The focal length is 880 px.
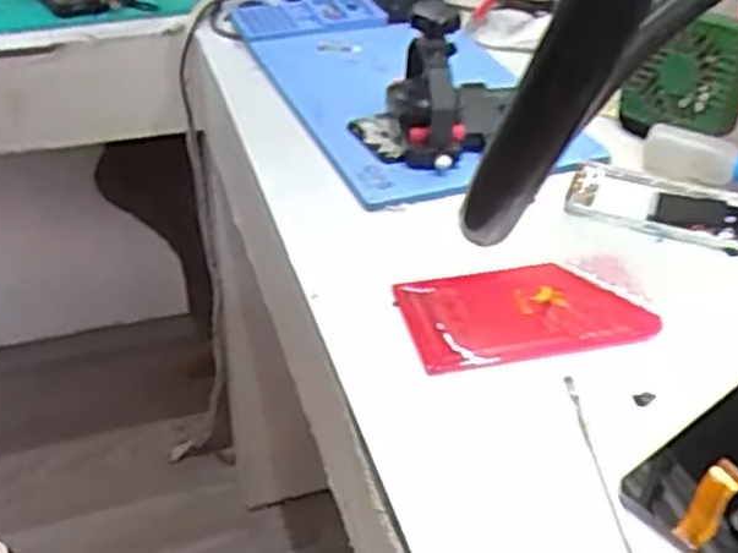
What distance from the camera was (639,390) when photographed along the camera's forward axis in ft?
1.675

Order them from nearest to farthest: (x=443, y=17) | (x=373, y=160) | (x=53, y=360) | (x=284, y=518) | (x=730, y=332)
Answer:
(x=730, y=332), (x=443, y=17), (x=373, y=160), (x=284, y=518), (x=53, y=360)

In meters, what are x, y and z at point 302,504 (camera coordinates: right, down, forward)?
(-0.096, 0.334, 1.299)

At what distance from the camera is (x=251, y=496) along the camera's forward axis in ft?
4.365

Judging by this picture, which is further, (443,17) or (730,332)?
(443,17)

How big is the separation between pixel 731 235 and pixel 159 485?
1.019m

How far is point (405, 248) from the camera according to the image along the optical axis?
63.8cm

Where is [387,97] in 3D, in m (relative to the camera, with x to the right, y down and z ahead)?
(0.015, -0.142, 0.698)

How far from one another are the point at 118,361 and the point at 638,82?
1.011m

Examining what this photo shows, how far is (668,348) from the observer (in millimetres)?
536

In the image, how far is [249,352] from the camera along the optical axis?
109.8 centimetres

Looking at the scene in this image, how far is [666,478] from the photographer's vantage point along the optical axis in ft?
1.549

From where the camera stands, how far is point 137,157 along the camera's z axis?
3.486 feet

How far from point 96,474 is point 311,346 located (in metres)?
0.968

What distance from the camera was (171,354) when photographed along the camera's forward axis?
1.437 meters

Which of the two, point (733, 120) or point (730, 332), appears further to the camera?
point (733, 120)

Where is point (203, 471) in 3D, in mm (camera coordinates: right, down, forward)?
(-255, 302, 1377)

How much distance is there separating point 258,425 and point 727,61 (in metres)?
0.786

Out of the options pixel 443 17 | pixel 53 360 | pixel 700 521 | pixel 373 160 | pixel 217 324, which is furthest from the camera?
pixel 53 360

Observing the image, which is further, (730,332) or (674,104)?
(674,104)

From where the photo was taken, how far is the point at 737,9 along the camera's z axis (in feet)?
2.397

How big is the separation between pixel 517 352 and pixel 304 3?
43.7cm

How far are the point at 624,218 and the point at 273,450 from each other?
731mm
